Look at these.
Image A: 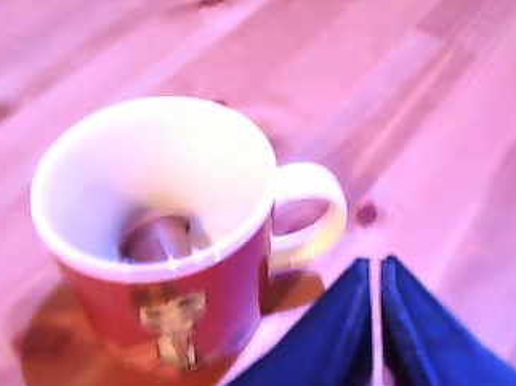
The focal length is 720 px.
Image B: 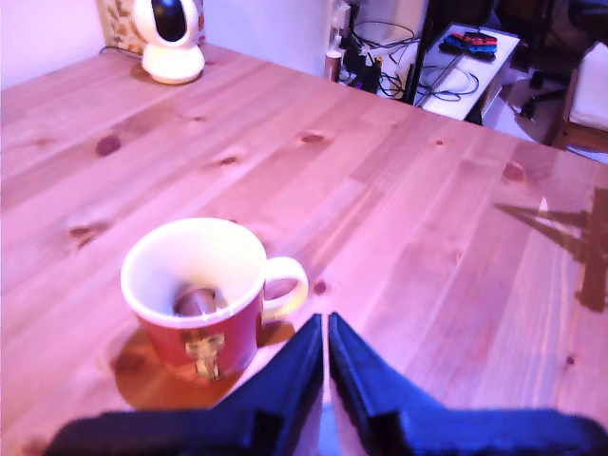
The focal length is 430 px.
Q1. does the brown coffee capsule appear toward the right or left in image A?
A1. left

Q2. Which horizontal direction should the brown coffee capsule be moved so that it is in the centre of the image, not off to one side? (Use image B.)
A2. right

